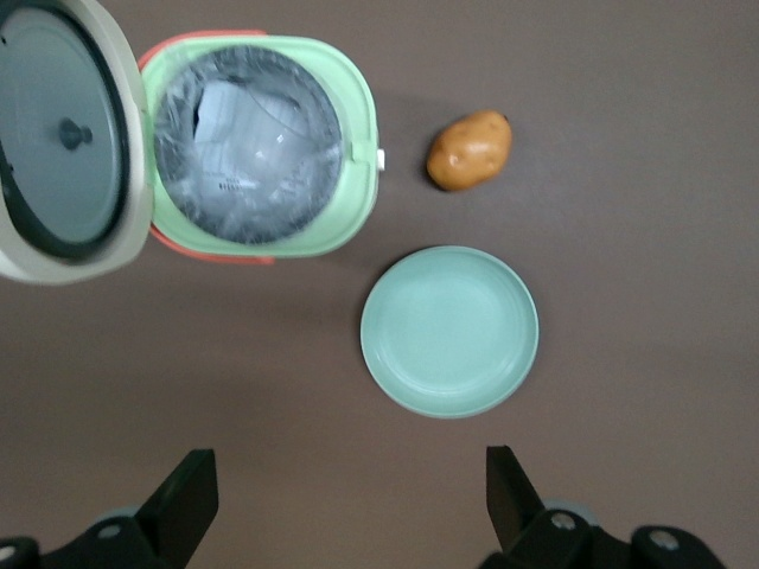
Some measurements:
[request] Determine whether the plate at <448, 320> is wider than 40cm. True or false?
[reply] false
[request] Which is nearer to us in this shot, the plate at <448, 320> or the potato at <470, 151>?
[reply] the potato
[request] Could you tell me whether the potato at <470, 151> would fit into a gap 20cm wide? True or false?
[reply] true
